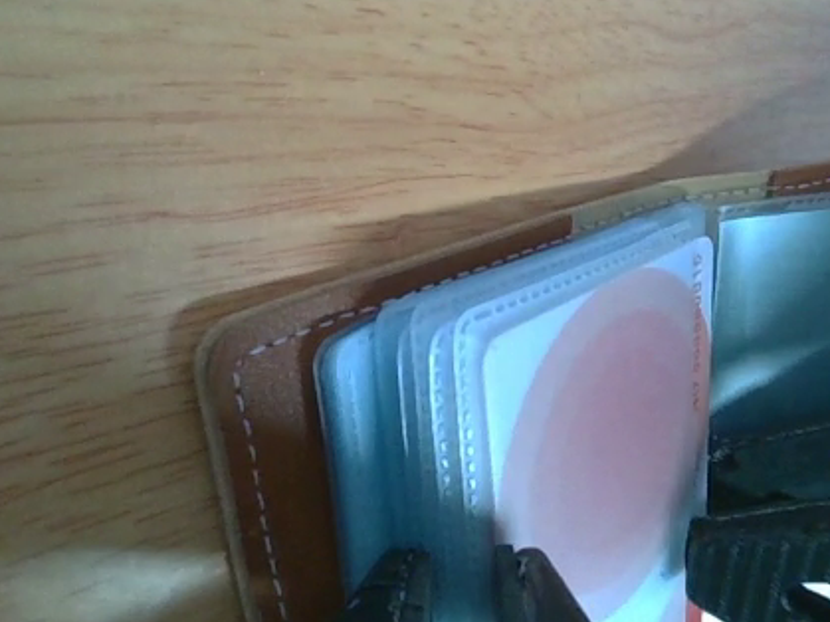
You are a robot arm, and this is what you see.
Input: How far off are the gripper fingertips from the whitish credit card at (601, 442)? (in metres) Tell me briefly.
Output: Around 0.03 m to the whitish credit card at (601, 442).
